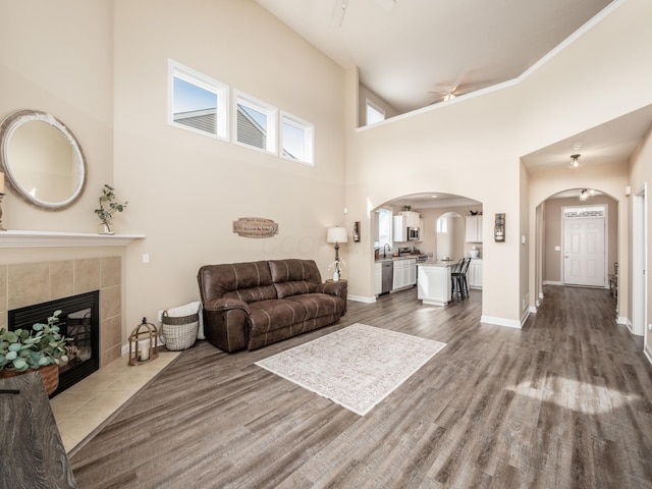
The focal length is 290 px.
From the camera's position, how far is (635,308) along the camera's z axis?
4.05 meters

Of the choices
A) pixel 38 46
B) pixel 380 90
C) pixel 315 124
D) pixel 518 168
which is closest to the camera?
pixel 38 46

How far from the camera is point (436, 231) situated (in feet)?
29.7

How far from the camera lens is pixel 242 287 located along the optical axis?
4.24 meters

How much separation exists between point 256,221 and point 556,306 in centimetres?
622

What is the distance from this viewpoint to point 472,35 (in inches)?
216

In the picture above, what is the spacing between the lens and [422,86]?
7.36 m

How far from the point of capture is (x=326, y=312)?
434 centimetres

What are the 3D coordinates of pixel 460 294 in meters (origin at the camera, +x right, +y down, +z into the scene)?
(3.23, 1.20, 6.99)

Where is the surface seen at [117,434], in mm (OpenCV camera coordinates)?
(-1425, 1300, 2002)

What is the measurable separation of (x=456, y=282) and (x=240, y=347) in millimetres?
5660

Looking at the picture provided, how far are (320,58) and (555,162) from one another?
15.7 feet

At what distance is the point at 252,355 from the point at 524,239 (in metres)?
4.62

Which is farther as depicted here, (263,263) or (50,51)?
(263,263)

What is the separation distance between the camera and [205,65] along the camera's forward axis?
4.17 m

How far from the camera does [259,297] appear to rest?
4.30 meters

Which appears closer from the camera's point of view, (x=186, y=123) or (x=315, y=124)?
(x=186, y=123)

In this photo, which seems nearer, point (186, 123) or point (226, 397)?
point (226, 397)

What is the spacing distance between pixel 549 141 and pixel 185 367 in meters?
5.25

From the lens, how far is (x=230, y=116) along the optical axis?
446 cm

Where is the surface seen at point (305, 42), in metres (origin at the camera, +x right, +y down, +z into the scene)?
(-0.41, -3.97, 5.74)

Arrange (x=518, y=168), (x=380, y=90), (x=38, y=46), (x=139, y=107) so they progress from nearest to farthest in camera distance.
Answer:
(x=38, y=46), (x=139, y=107), (x=518, y=168), (x=380, y=90)

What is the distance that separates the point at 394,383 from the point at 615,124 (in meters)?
3.61
